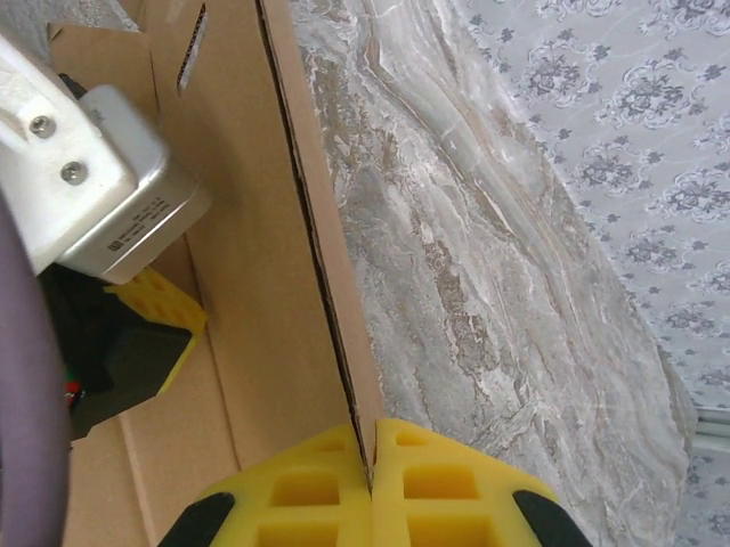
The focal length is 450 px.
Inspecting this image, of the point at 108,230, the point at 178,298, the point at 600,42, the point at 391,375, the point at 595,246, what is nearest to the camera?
the point at 108,230

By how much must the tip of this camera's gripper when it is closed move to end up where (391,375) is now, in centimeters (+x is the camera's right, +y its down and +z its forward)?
(1.7, 3.6, 21.8)

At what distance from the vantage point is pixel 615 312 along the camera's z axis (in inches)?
19.86

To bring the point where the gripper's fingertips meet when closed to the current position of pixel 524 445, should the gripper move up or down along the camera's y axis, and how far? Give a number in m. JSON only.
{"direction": "down", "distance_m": 0.113}

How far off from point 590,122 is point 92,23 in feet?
1.38

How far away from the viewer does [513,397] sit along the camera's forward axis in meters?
0.38

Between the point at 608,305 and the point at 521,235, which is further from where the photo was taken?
the point at 608,305

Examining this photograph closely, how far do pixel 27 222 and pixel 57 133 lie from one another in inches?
0.90

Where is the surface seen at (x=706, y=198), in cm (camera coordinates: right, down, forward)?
(33.1, -7.3, 42.9)

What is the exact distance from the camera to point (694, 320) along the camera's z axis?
1.759 feet

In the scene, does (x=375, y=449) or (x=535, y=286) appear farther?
(x=535, y=286)

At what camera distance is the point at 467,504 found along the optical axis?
0.06m

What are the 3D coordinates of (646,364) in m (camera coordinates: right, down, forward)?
(0.337, 0.109, 0.531)

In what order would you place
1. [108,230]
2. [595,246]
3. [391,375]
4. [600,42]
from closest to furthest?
[108,230] → [391,375] → [600,42] → [595,246]

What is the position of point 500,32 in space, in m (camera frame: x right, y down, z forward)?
(0.129, -0.233, 0.426)

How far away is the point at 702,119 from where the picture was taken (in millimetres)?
385

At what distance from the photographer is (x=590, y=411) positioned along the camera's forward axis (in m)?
0.45

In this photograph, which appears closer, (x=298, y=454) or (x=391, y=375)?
(x=298, y=454)

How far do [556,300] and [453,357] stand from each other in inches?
6.10

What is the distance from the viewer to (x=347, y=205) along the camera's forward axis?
1.014ft

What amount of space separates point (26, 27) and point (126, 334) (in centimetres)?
17.4

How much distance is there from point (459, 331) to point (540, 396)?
0.12m

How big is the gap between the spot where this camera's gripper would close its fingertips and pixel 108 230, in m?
0.09

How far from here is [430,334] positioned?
0.34 m

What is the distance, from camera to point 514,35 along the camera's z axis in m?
0.42

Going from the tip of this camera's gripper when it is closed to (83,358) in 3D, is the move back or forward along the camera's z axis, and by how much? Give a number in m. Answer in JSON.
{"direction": "forward", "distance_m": 0.043}

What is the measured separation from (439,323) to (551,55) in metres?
0.28
